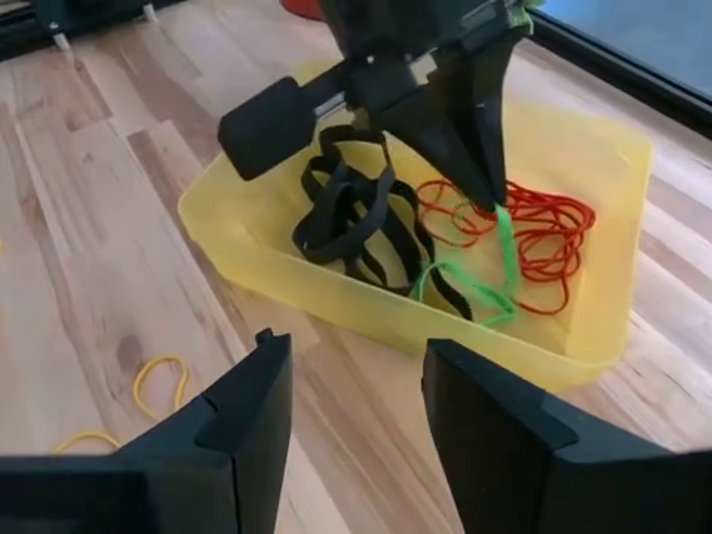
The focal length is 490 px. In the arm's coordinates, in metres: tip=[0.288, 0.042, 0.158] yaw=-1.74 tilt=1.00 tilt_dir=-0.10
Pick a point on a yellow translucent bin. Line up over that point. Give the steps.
Yellow translucent bin: at (577, 156)
Going straight down, the gripper lands at: (377, 506)
Gap right in the picture ≈ 0.166 m
Gap up in the picture ≈ 0.230 m
Picture right, in the arm's axes = (cos(yaw), sin(yaw)) = (cos(-1.74), sin(-1.74)) = (-0.168, -0.986)
Picture up, in the arm's axes = (-sin(yaw), cos(yaw)) = (0.986, -0.168)
Move = gap right × picture right + gap up × picture up = 0.166 × (-0.168, -0.986) + 0.230 × (0.986, -0.168) = (0.199, -0.202) m
New position = tip + move = (0.288, 0.042) + (0.199, -0.202) = (0.487, -0.160) m
Length of the move = √(0.199² + (-0.202)²) = 0.284 m
Lined up already (within 0.02 m)? 0.284 ≥ 0.02, so no
